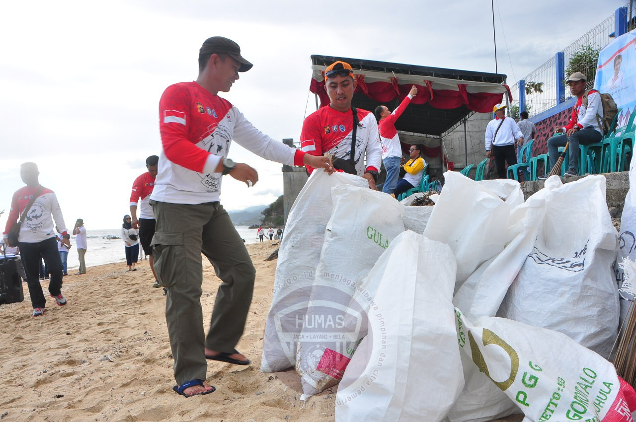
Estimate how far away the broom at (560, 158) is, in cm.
433.6
